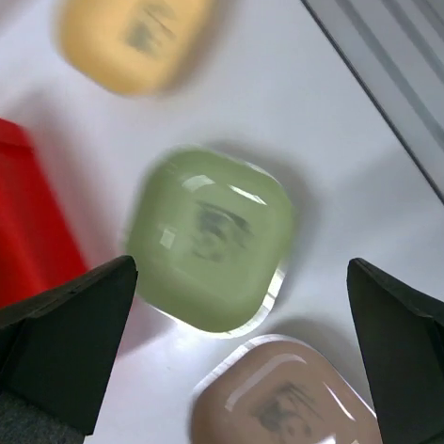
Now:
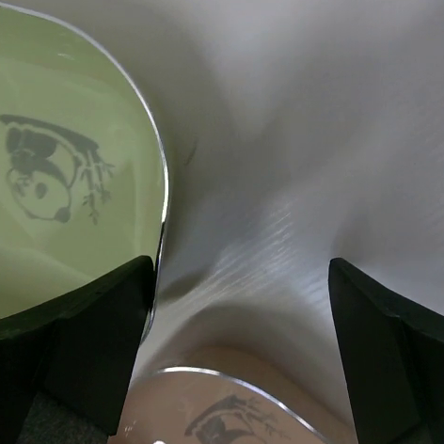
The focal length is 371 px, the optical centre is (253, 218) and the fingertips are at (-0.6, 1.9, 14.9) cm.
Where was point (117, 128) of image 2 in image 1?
[261, 218]
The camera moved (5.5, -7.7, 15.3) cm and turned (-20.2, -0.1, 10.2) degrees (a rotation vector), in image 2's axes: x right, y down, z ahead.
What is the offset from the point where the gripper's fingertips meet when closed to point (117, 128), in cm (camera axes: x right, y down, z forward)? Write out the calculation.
In image 1: (261, 218)
Lens distortion: small
Without the rotation = (261, 218) rotated by (20.2, 0.1, -10.2) degrees = (250, 81)
Parallax in x = 250 - 117 = 133 px
Pixels from centre = 250 - 253 = -3 px
Depth = (focal length · move right - pixels from centre · move ahead) / parallax = (371 · 5.5 - (-3) · 15.3) / 133 = (2040.5 - (-45.9)) / 133 = 2086.4 / 133 = 15.7 cm
Right of the camera = (x - centre x) · depth / focal length = (117 - 253) · 15.7 / 371 = -5.8 cm
Down from the camera = (y - centre y) · depth / focal length = (128 - 218) · 15.7 / 371 = -3.8 cm
From the fingertips = (right, down, depth) - fingertips = (-5.8, -3.8, 15.7) - (-0.6, 1.9, 14.9) = (-5.2, -5.7, 0.8) cm
Would the fingertips close on that exact spot? no
